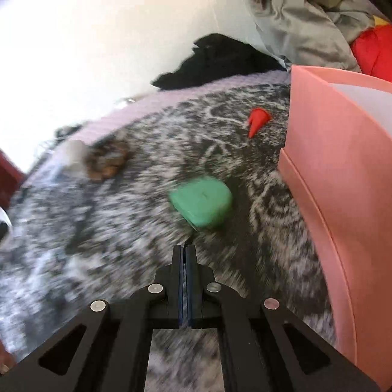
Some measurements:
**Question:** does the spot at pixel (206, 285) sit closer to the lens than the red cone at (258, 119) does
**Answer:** Yes.

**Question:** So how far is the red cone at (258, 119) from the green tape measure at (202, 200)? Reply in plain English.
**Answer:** It's about 20.2 centimeters.

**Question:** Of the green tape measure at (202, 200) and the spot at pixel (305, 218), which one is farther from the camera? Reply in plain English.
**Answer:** The spot at pixel (305, 218) is further.

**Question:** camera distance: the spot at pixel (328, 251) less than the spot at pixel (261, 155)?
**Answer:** Yes.

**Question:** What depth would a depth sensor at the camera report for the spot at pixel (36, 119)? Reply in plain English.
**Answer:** Somewhere near 48.2 centimeters.

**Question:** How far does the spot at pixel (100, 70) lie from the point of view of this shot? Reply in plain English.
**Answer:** Roughly 44.6 centimeters.

